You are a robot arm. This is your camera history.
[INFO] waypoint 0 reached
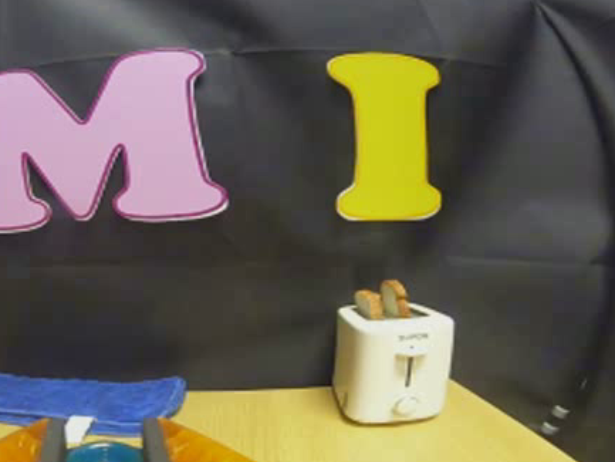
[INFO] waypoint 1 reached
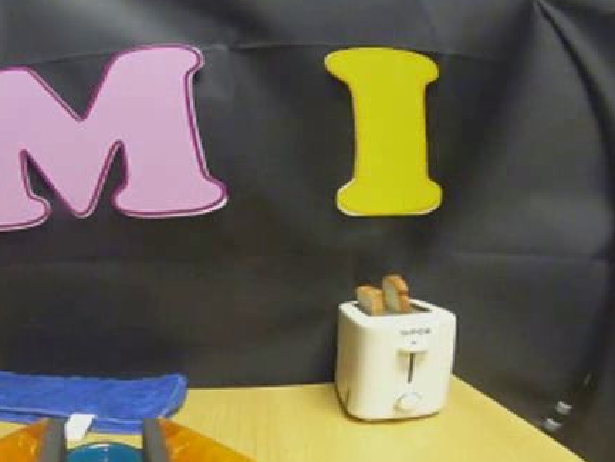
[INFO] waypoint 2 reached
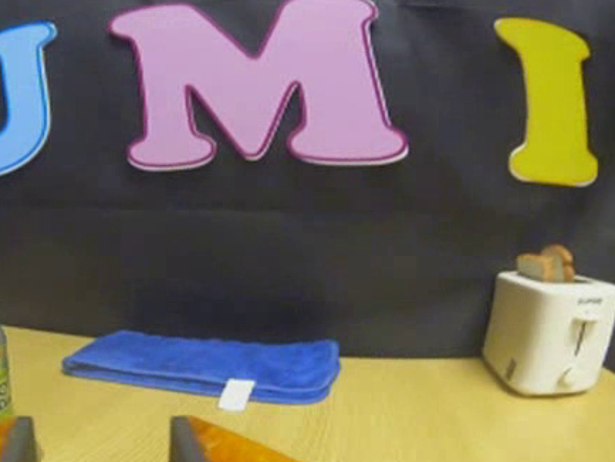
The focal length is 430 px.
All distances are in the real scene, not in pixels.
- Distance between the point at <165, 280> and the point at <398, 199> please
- Approx. 34.9 cm.
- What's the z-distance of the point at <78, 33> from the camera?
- Approx. 47.7 cm.
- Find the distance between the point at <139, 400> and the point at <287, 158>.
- Approx. 36.6 cm.
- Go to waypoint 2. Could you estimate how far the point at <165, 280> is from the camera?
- Approx. 57.7 cm.
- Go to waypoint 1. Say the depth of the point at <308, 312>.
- Approx. 58.3 cm.
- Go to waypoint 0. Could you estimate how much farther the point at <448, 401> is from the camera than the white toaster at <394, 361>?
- Approx. 6.9 cm.
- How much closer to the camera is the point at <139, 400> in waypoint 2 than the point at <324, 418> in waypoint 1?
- 7.0 cm.
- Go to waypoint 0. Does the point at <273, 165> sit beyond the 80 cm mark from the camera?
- No.
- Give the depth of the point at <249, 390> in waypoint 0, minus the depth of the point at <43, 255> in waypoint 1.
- 9.5 cm.
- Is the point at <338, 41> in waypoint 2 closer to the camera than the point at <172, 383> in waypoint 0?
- Yes.
